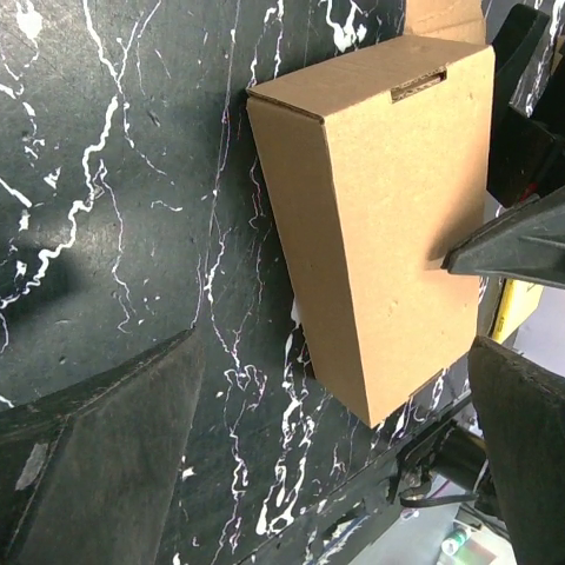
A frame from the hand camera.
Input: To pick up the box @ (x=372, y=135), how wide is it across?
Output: 4.0 in or so.
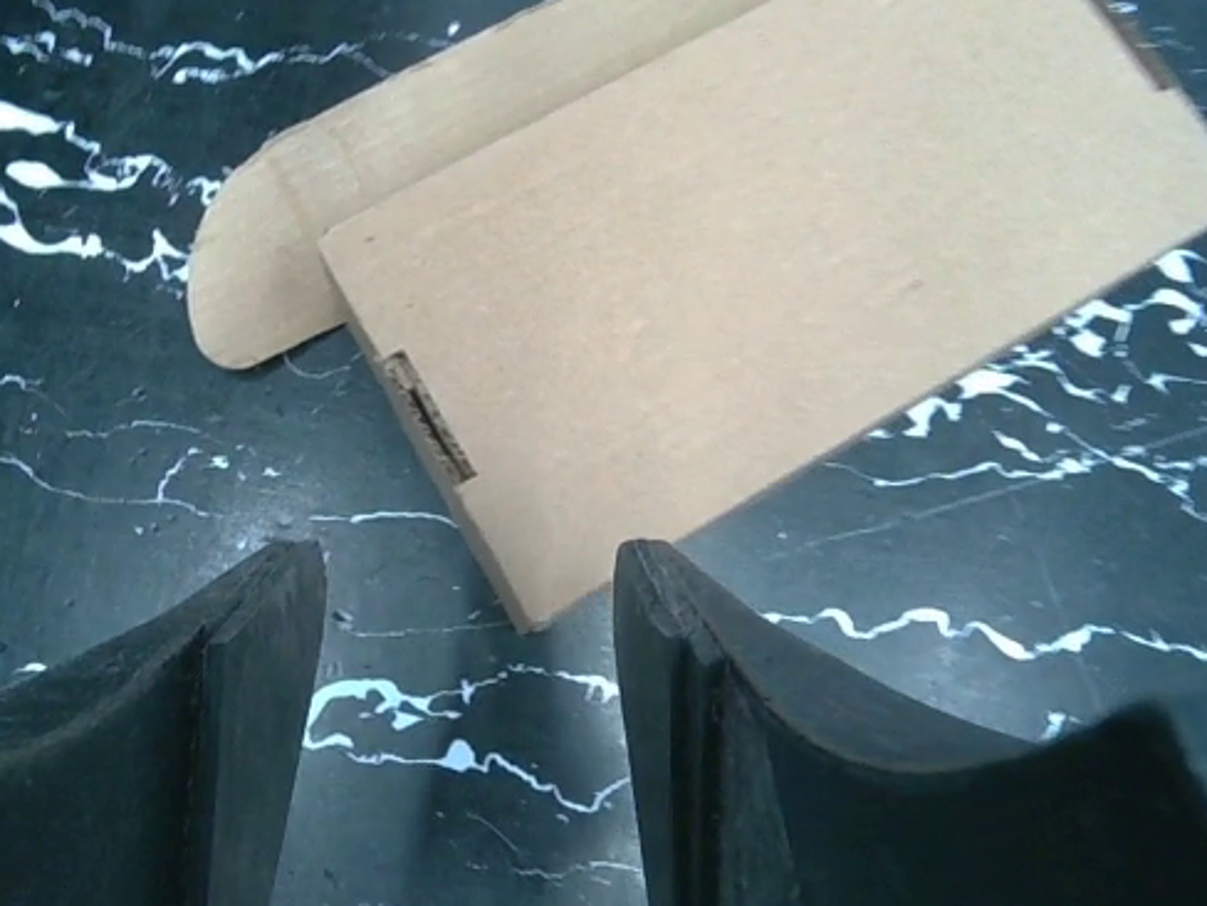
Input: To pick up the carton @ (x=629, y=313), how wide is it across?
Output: 3.6 in or so.
